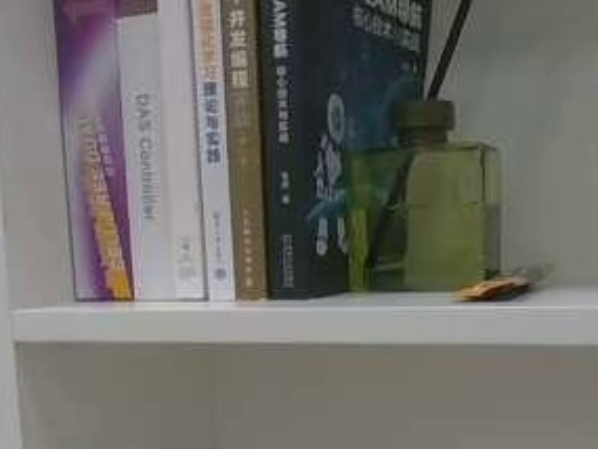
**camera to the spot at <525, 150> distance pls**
The spot at <525, 150> sits about 0.611m away.

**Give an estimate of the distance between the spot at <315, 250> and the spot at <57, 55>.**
I'd say 0.204m.

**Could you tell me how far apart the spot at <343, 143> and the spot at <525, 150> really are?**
The distance is about 0.165m.

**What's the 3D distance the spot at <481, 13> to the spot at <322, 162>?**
About 0.213m, straight-line.

